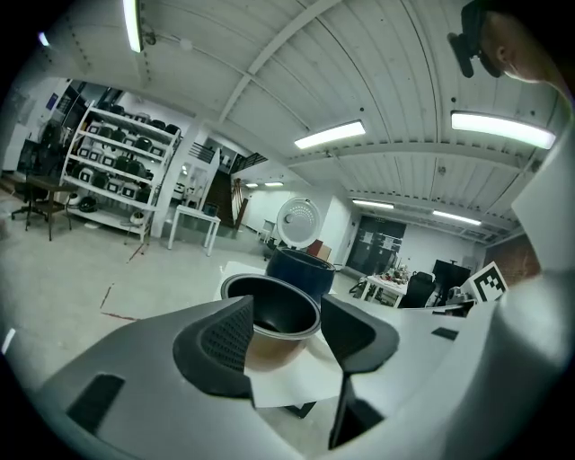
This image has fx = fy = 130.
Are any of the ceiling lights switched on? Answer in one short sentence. Yes, several ceiling lights are lit.
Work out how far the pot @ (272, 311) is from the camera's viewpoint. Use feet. Roughly 1.2 feet from the viewpoint.
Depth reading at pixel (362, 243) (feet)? Looks like 15.2 feet.
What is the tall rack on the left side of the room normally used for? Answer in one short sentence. It is normally used for storing items on its shelves.
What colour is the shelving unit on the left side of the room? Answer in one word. White
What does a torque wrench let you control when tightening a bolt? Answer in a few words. How much torque is applied
